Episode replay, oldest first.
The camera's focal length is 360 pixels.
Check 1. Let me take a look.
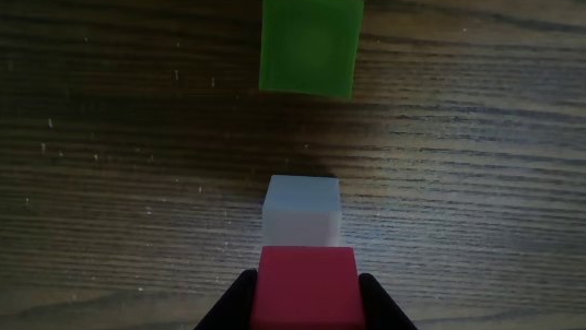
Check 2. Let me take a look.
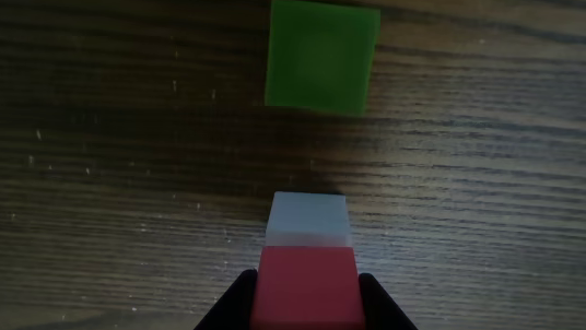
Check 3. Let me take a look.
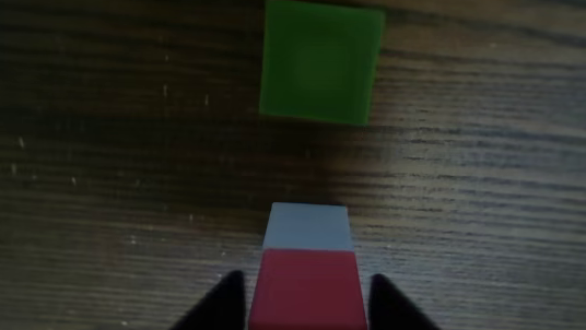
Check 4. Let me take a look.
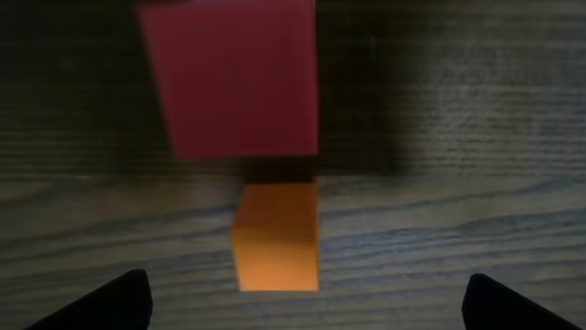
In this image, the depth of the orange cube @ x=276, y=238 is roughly 4.1in.
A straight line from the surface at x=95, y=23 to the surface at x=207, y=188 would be 2.4in long.
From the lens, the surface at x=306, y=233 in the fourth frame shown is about 4.1in away.
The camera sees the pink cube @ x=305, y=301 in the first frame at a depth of 3.2in.
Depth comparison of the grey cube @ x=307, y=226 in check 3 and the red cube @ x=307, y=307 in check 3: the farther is the grey cube.
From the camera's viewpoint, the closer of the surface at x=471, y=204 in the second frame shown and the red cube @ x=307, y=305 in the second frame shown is the red cube @ x=307, y=305 in the second frame shown.
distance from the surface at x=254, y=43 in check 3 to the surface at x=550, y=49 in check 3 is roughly 3.4in
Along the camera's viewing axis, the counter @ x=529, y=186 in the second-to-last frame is 4.5in out.
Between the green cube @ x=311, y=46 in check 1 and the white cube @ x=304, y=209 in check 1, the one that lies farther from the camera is the white cube.
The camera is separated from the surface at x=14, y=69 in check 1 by 5.0in.
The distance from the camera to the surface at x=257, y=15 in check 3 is 4.0in.
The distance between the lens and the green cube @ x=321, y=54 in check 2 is 3.4in.
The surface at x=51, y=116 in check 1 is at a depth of 5.2in.
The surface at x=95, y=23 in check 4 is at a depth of 4.1in.
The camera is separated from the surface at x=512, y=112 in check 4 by 4.2in.
